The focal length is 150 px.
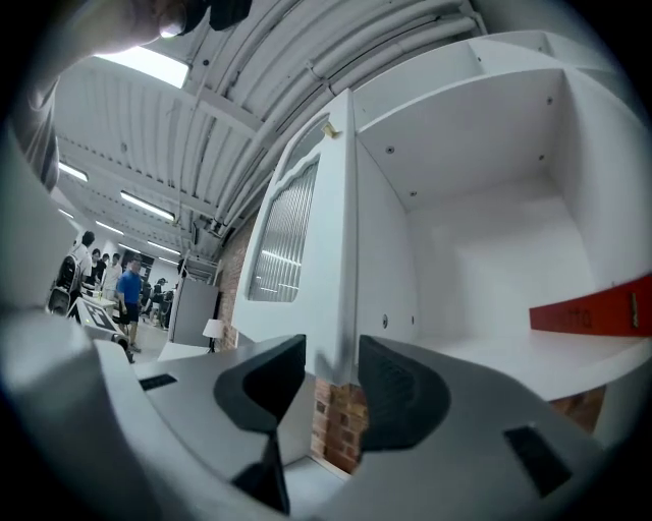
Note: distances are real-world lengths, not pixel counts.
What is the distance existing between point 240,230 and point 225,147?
118.9cm

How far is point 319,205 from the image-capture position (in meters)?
0.178

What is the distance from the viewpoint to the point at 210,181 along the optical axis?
1.803 meters

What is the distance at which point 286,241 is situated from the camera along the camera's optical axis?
233mm

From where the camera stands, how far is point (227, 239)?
9.486 feet

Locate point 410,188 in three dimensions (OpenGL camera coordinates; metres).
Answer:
(0.182, 0.160, -0.298)

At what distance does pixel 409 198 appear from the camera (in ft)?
1.074

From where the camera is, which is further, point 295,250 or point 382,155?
point 382,155

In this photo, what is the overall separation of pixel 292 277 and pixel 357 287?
0.093 meters

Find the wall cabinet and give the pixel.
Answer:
(479, 192)

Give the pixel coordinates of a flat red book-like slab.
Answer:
(591,310)

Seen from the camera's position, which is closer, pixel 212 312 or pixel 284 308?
pixel 284 308

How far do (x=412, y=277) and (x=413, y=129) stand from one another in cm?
26.5

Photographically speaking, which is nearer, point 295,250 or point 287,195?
point 295,250

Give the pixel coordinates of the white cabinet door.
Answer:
(305,234)

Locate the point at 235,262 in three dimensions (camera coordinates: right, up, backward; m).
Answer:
(-1.163, -0.011, -1.783)

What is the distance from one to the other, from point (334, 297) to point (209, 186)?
2.813 meters

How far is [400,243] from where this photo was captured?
0.260 m

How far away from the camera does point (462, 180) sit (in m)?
0.242

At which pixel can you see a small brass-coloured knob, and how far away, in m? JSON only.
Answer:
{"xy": [330, 130], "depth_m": 0.212}

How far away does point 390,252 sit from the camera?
207 millimetres
